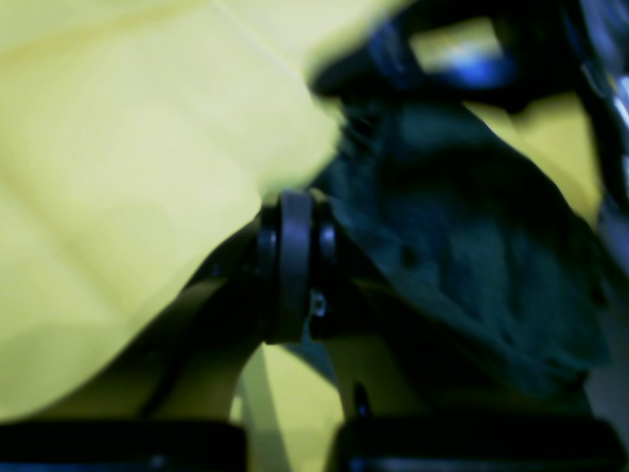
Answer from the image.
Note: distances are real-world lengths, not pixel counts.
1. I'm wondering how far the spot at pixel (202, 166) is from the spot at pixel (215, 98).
0.062 m
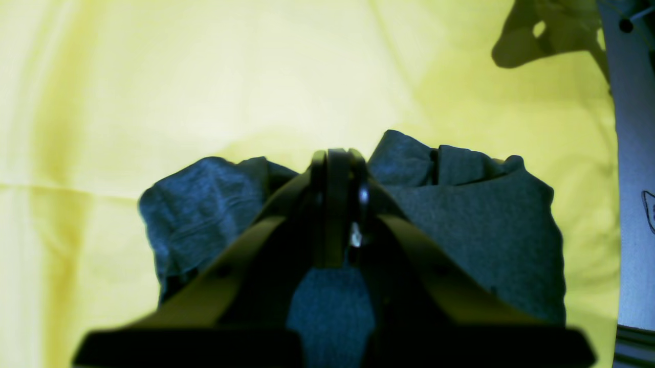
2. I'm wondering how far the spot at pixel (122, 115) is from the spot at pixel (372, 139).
0.168 m
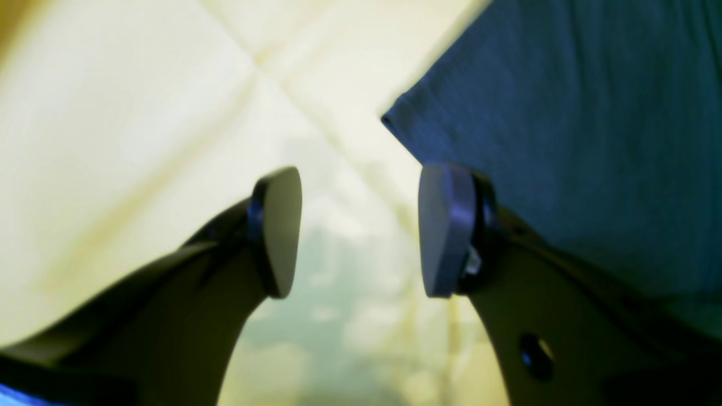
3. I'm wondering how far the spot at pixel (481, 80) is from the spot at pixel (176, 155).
0.244 m
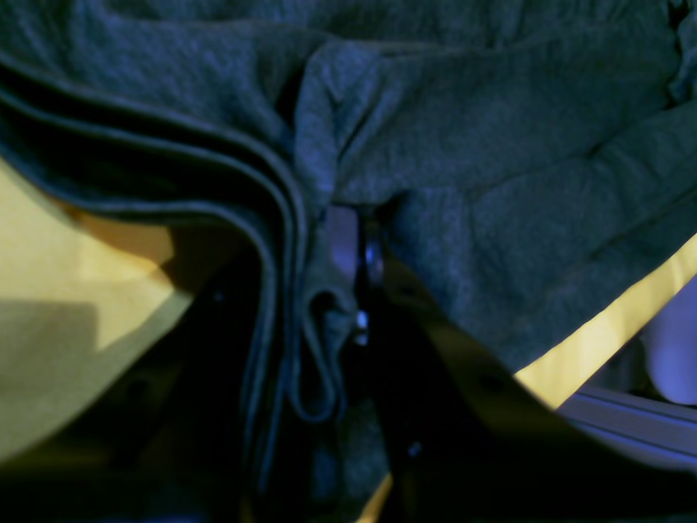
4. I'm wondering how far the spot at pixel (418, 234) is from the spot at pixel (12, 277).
0.113 m
